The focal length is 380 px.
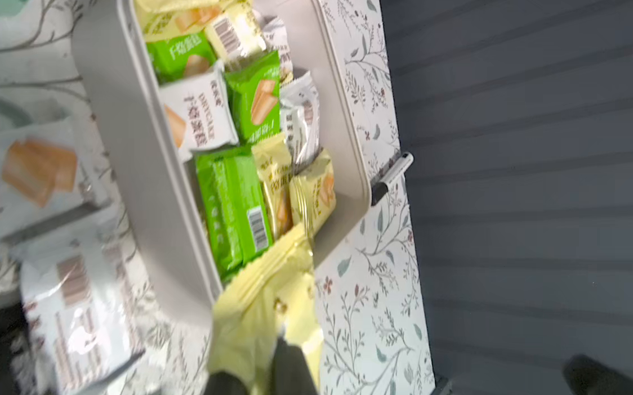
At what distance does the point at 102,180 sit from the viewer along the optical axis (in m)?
0.193

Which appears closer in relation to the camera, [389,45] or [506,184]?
[506,184]

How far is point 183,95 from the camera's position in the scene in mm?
210

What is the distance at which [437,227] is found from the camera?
2.030 feet

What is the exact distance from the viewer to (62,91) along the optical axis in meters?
0.176

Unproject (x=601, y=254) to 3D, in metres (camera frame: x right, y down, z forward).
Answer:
(0.329, 0.058, 0.520)

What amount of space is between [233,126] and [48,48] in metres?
0.116

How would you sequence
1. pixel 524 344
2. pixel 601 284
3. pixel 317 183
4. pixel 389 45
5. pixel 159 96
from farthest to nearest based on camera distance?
1. pixel 389 45
2. pixel 524 344
3. pixel 601 284
4. pixel 317 183
5. pixel 159 96

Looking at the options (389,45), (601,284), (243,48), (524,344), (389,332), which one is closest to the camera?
(243,48)

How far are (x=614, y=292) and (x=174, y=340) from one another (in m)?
0.514

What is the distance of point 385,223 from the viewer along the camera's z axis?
1.619 ft

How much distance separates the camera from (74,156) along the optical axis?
0.167 m

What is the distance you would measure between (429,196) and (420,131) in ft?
0.310

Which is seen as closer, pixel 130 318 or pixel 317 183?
pixel 130 318

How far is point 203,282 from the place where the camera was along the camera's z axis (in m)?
0.190

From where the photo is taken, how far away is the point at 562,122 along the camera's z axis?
52.6 cm

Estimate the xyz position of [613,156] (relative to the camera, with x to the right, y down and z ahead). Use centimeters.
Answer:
(34.0, -5.0, 50.4)

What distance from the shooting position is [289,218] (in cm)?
29.9

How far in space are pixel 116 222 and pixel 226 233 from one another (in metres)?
0.065

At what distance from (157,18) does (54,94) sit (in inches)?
2.59

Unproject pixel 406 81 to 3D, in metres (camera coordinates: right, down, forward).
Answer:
(0.139, -0.177, 0.624)

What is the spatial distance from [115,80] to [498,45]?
0.536m

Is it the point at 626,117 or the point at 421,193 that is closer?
the point at 626,117
